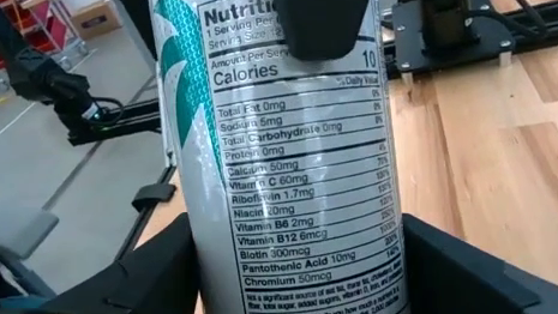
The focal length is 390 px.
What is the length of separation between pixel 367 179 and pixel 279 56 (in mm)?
31

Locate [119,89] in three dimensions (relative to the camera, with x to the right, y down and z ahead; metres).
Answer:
(-1.316, -0.557, 3.148)

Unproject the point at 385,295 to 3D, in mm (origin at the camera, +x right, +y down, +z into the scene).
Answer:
(23, 30, 83)

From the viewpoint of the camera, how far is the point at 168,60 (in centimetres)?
8.6

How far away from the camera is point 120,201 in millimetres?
2000

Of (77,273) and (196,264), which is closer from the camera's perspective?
(196,264)

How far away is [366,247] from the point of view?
0.263 feet

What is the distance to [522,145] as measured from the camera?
1.164 feet

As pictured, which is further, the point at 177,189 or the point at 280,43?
the point at 177,189

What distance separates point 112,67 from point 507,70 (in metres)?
3.742

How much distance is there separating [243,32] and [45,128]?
3758 millimetres

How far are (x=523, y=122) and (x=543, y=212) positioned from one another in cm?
11.2

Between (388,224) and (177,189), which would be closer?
(388,224)

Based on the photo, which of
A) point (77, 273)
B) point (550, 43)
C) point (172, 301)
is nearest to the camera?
point (172, 301)

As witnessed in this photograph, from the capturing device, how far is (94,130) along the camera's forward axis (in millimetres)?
678

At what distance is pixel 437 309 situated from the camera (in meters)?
0.082

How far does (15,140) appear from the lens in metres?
3.283

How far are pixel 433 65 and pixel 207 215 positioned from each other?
452mm

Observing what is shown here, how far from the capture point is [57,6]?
414.4 cm

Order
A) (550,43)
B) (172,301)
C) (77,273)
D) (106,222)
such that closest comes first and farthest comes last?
(172,301), (550,43), (77,273), (106,222)

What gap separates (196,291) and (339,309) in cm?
3.4

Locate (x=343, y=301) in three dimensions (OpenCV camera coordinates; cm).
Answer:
(1.3, 2.9, 7.8)

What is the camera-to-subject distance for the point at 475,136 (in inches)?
15.09
